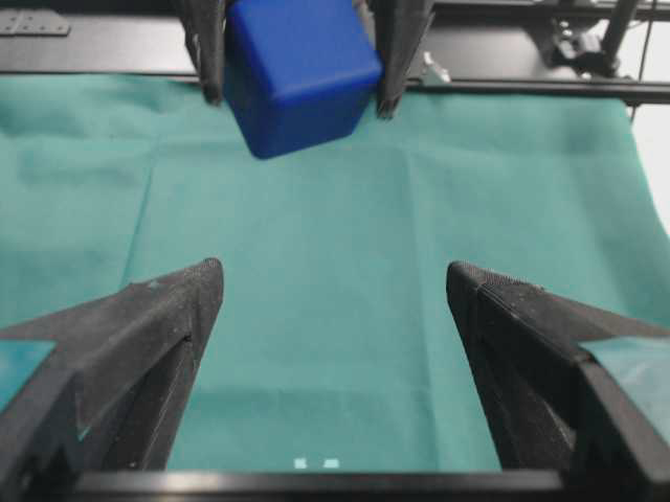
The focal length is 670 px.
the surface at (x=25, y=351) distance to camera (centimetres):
9.6
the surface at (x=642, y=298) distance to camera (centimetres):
53.2
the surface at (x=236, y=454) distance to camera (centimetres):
43.6
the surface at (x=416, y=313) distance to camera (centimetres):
51.3
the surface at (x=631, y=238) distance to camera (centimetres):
57.3
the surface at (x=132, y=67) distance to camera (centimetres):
70.7
